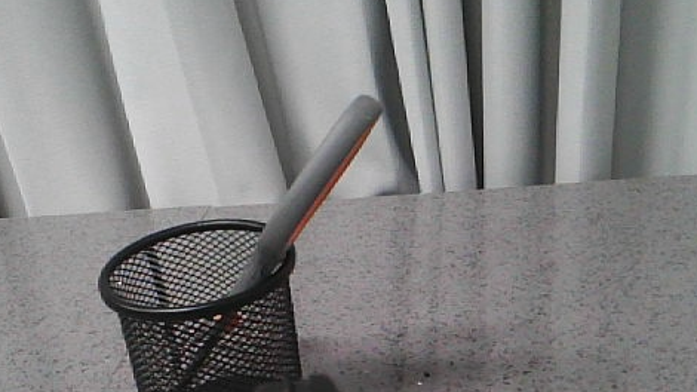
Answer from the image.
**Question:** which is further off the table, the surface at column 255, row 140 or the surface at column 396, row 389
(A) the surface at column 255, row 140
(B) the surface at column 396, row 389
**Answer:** (A) the surface at column 255, row 140

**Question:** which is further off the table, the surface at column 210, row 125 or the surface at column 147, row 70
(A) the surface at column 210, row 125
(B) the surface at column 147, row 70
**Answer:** (B) the surface at column 147, row 70

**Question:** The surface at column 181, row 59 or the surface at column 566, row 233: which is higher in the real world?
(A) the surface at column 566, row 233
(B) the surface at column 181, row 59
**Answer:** (B) the surface at column 181, row 59

